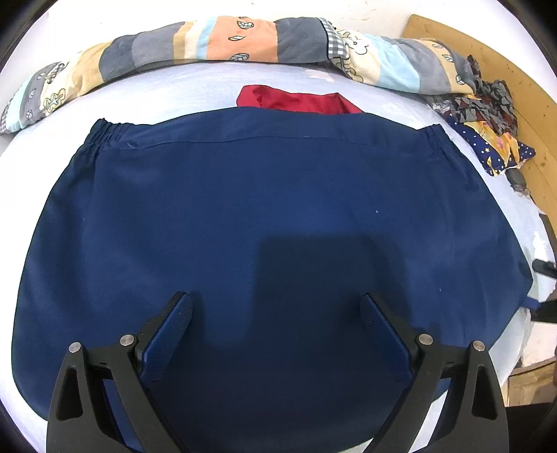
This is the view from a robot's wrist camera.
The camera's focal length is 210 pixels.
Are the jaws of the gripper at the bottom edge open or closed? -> open, spread wide apart
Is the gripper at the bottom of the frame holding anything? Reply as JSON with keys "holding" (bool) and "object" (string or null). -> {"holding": false, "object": null}
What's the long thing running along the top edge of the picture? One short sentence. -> It's a long padded fabric roll with patchwork-style panels and cartoon prints.
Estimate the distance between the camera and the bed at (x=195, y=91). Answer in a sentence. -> The camera is separated from the bed at (x=195, y=91) by 28.6 centimetres.
